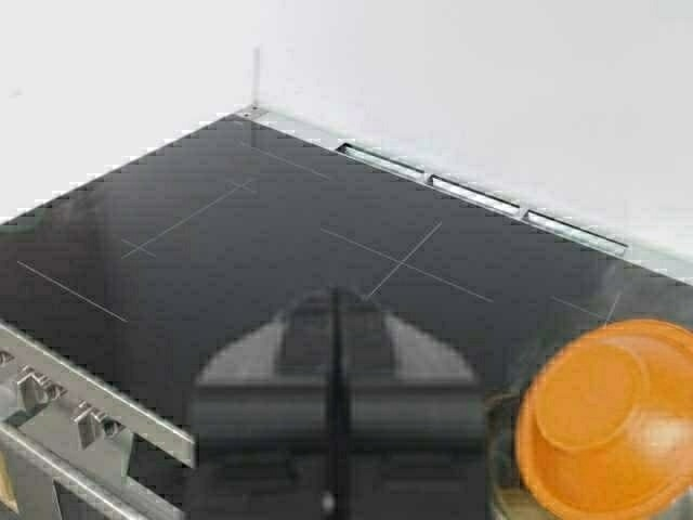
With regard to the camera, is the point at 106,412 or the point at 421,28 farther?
the point at 421,28

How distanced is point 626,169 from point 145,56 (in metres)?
0.70

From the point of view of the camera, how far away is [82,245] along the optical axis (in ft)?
2.40

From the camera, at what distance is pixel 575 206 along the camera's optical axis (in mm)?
863

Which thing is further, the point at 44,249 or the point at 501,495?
the point at 44,249

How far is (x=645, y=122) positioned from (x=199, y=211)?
498mm

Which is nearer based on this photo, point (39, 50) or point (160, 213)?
point (160, 213)

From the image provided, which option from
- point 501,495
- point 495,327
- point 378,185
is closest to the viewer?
point 501,495

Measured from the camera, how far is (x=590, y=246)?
2.738 ft

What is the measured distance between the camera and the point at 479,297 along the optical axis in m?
0.74

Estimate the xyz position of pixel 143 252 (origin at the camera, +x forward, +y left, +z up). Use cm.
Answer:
(73.5, 20.6, 2.8)

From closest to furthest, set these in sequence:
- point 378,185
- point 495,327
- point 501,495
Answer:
point 501,495, point 495,327, point 378,185

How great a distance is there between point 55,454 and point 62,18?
0.59 meters

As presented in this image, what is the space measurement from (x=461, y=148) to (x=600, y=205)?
180 millimetres

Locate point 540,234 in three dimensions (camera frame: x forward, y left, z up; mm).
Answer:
(845, -230, 54)

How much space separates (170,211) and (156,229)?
3.7cm

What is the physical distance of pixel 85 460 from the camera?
72.1 cm

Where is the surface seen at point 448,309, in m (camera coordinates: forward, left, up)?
(0.716, -0.103, -0.028)

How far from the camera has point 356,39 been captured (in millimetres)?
888

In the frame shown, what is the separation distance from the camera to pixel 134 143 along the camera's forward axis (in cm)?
91.5

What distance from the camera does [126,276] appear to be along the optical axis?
27.63 inches

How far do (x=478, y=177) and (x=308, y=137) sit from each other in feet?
0.78

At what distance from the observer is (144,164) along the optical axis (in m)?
0.88
